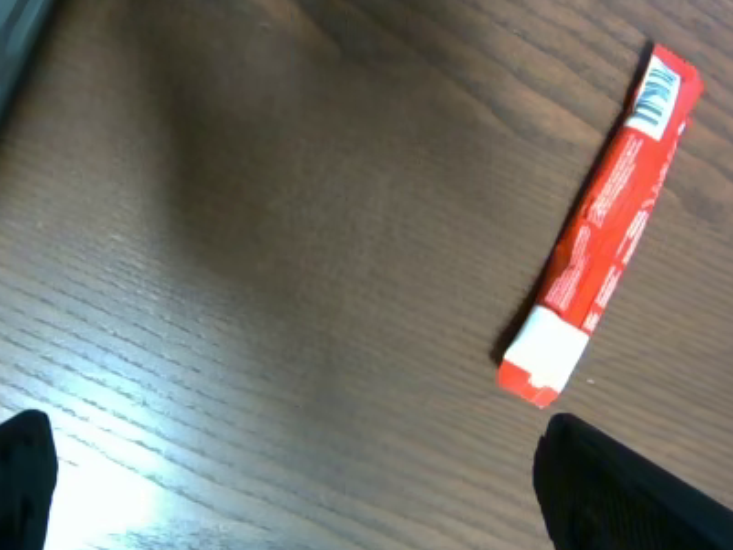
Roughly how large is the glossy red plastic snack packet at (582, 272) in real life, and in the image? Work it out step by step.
True size ≈ 15.6 cm
Edge pixels: (522, 396), (686, 63)
Size in pixels = √((686 - 522)² + (396 - 63)²) = 371 px
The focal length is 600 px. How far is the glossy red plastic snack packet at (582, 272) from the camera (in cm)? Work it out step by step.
Distance = focal length × true size / size in pixels = 600 × 15.6 / 371 = 25.2 cm
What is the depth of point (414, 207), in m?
0.23
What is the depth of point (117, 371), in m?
0.22
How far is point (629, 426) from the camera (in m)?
0.25
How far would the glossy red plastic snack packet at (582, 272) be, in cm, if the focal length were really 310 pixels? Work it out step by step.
Distance = focal length × true size / size in pixels = 310 × 15.6 / 371 = 13.0 cm
